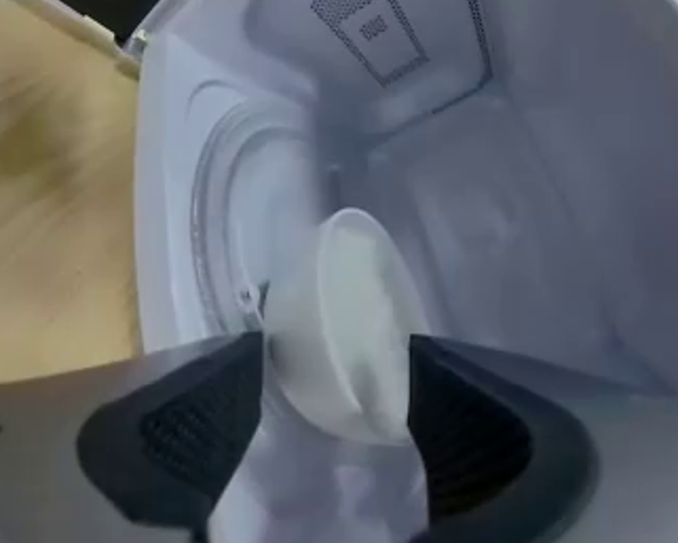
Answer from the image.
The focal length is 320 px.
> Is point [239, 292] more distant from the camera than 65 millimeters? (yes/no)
Yes
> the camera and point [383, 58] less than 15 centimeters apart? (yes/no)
No
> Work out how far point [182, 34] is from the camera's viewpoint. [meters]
0.147 meters
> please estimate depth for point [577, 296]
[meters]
0.271 meters
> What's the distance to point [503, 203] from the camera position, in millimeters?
307 millimeters
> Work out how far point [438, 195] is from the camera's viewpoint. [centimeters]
34.5 centimeters
